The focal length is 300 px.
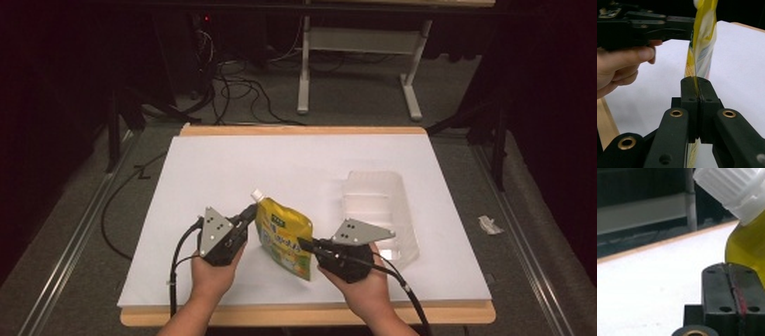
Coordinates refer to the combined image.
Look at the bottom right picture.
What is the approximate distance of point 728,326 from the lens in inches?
2.98

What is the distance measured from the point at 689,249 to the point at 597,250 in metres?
1.35

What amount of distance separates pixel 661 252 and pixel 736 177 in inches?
14.65

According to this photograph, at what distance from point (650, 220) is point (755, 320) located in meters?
1.75

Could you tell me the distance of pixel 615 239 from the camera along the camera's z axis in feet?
5.84

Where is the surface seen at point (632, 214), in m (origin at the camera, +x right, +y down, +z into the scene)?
(-0.274, -0.211, 1.752)

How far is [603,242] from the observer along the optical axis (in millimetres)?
1757

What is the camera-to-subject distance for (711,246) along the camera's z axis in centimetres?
49.4

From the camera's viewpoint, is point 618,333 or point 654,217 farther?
point 654,217

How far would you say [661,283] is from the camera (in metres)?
0.40

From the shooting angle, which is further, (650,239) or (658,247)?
(650,239)

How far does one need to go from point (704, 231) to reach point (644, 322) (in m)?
0.28

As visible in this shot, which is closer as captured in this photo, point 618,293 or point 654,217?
point 618,293

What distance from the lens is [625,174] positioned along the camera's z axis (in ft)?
5.49

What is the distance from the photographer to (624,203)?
5.650 feet

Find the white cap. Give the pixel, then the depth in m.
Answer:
[739,172], 0.124 m

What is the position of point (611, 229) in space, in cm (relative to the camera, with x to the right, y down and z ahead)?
(-38.9, -12.3, 173.5)

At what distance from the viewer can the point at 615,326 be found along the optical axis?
32.4cm
